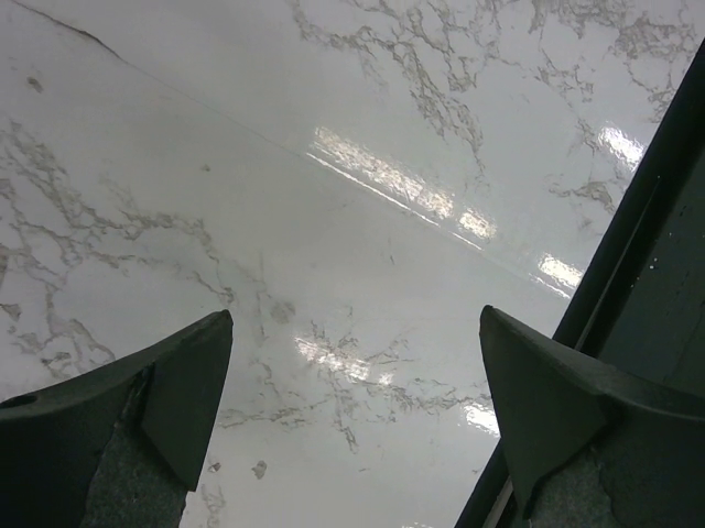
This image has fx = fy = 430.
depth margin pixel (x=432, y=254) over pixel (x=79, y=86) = 57 millimetres
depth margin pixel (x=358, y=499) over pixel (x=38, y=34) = 74 millimetres
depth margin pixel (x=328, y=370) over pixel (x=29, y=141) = 53 millimetres
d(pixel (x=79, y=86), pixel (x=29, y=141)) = 34 millimetres
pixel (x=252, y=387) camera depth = 238 millimetres
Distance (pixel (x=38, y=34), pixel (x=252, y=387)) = 195 millimetres
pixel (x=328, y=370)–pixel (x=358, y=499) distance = 88 millimetres
